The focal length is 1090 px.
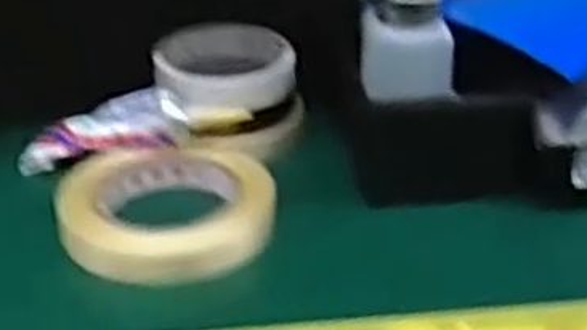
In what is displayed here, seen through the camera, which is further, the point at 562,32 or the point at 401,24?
the point at 562,32

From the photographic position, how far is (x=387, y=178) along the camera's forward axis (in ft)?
2.175

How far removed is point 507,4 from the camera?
93.4 cm

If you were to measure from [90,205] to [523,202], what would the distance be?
0.255 m

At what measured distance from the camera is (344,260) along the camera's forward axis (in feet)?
2.176

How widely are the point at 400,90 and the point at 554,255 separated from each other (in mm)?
137

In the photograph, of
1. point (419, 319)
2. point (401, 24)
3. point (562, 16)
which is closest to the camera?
point (419, 319)

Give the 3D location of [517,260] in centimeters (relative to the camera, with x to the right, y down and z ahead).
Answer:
(13.5, 5.8, 65.4)

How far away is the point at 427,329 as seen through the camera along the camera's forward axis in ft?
1.145

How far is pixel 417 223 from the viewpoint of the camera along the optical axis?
663 millimetres

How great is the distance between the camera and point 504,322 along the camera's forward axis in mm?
351

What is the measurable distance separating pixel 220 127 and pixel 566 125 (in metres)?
0.226

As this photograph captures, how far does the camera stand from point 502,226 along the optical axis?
2.154ft

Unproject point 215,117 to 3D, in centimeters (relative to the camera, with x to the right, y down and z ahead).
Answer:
(-4.7, -2.9, 67.8)

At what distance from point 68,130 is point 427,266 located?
242mm

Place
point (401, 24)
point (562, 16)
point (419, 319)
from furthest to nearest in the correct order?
point (562, 16) > point (401, 24) > point (419, 319)

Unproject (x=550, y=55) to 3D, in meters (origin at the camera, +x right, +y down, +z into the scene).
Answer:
(0.228, -0.097, 0.951)

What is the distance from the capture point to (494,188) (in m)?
0.655

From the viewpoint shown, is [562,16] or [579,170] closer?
[579,170]

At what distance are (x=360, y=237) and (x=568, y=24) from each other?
379 millimetres

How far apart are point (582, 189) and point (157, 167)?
0.261m

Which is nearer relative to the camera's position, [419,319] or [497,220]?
[419,319]

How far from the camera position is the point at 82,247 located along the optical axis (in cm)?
62.1
